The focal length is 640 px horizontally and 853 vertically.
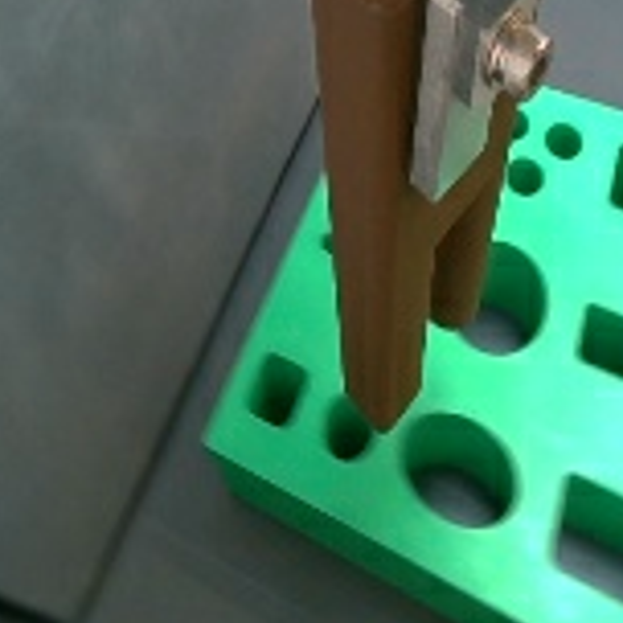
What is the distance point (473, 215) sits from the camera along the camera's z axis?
197 millimetres

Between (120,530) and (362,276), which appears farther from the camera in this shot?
(120,530)

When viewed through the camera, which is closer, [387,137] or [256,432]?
[387,137]

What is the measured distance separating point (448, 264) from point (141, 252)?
0.703ft

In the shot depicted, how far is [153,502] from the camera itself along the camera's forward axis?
14.44 inches

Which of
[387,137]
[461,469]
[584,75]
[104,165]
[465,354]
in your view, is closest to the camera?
[387,137]

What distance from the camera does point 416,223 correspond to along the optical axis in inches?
6.17

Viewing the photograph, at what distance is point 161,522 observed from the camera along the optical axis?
36.1 centimetres

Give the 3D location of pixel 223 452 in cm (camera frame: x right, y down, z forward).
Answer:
(-4.2, 5.0, 31.8)

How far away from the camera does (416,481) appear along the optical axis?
346mm

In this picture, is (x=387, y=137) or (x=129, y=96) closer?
(x=387, y=137)

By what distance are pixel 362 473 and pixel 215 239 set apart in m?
0.160

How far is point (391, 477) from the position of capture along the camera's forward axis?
29.9 cm

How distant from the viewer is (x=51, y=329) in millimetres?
345

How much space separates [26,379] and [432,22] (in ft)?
0.948

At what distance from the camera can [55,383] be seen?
0.345 metres

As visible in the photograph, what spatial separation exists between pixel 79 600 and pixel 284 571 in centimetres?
10.6

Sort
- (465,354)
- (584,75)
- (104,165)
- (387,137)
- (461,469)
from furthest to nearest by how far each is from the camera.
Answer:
(584,75)
(104,165)
(461,469)
(465,354)
(387,137)

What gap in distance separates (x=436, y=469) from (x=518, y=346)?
0.073 metres

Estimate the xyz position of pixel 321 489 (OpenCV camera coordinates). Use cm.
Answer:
(0.5, 6.1, 30.3)

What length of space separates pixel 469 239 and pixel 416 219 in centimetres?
5.7

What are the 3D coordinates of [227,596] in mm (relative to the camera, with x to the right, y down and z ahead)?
(-42, 108, 341)

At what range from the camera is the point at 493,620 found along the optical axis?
0.283 metres
